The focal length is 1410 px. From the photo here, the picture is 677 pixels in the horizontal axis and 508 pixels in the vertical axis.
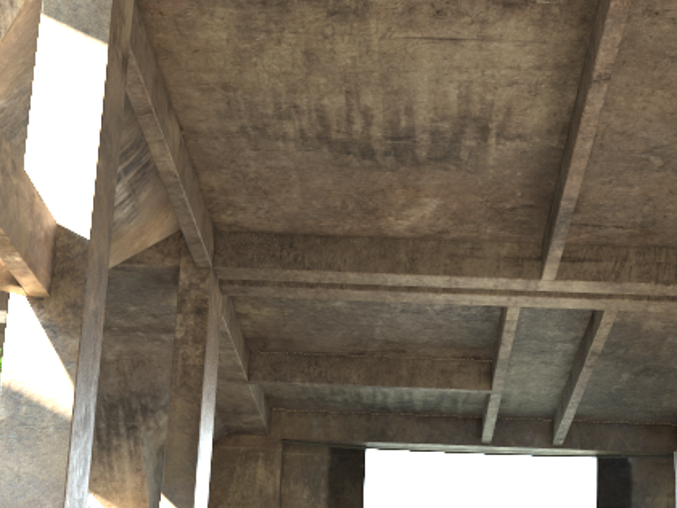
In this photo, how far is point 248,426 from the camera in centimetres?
2771

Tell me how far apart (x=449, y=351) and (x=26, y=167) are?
13.1 meters

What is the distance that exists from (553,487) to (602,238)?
38.2m

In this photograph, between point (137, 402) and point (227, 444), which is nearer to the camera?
point (137, 402)

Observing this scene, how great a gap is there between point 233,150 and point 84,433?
253 inches

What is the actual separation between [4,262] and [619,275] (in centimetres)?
1049

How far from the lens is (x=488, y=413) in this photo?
85.0 ft

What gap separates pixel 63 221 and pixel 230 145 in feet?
18.2

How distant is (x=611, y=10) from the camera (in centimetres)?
1316

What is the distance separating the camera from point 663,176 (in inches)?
689

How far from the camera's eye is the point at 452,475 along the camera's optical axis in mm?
57047

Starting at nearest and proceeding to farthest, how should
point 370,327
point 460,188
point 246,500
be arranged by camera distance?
1. point 460,188
2. point 370,327
3. point 246,500

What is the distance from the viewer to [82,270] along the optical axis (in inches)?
470

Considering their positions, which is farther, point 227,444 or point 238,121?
point 227,444

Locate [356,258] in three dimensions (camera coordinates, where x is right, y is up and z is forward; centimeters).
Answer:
(25, -7, 1973)

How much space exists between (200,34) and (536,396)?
531 inches

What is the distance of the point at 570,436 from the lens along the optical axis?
27948 mm

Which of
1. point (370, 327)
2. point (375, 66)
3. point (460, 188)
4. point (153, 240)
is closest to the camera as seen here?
point (375, 66)

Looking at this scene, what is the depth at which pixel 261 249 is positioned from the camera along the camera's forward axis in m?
19.8

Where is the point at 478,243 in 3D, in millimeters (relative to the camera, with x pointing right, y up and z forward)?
(1938, 136, 19716)

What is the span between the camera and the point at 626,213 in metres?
18.6

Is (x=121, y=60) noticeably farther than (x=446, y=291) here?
No

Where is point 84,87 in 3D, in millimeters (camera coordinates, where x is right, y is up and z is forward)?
(-2153, 1384, 12554)
